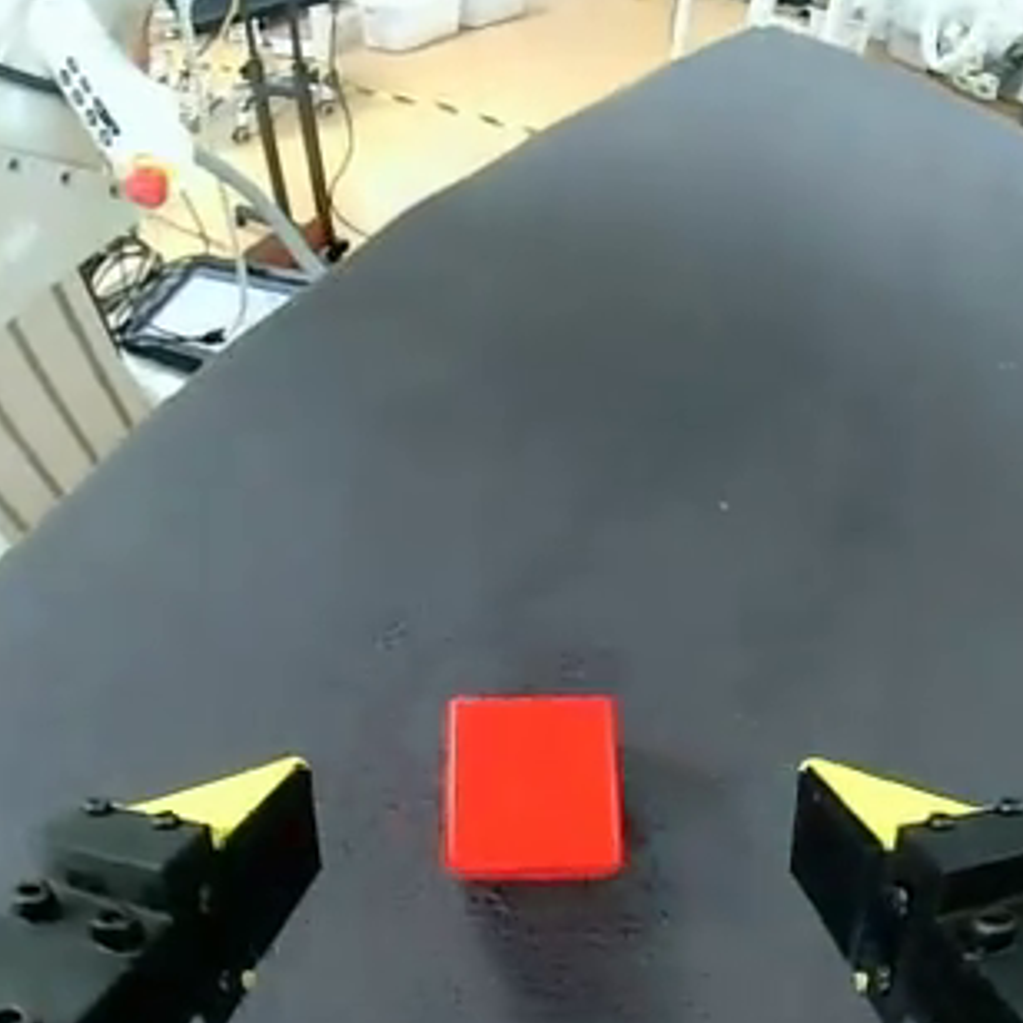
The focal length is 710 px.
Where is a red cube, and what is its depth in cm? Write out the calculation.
Location: (533, 762)
Edge pixels: (446, 790), (619, 790)
Apparent size = 619 − 446 = 173 px
True size ≈ 2.8 cm
Distance from the camera = focal length × true size / apparent size = 710 × 2.8 / 173 = 11.5 cm
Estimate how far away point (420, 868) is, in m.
0.127
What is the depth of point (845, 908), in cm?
8.5
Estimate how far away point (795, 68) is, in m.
0.390
